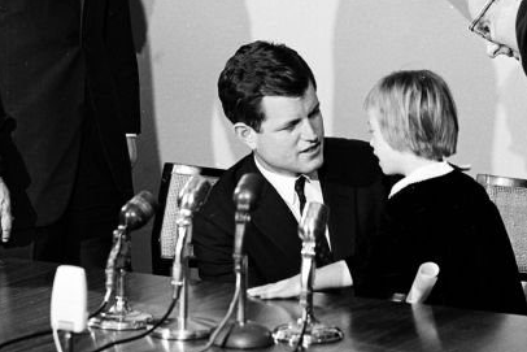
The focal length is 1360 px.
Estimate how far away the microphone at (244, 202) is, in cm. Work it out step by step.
Edges: (243, 174), (258, 349)
Physical span parallel to the image plane: about 33.6 cm
Apparent span = sqrt((258 - 243)^2 + (349 - 174)^2) = 176 px
Distance from the camera = focal length * physical span / apparent span = 1360 * 33.6 / 176 = 259.6 cm
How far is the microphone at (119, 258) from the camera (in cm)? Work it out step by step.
Edges: (135, 194), (134, 330)
Physical span parallel to the image plane: about 27.6 cm
Apparent span = sqrt((135 - 134)^2 + (330 - 194)^2) = 136 px
Distance from the camera = focal length * physical span / apparent span = 1360 * 27.6 / 136 = 276.0 cm
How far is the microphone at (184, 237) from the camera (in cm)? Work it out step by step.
Edges: (205, 178), (178, 297)
Physical span parallel to the image plane: about 24.2 cm
Apparent span = sqrt((205 - 178)^2 + (297 - 178)^2) = 122 px
Distance from the camera = focal length * physical span / apparent span = 1360 * 24.2 / 122 = 269.8 cm
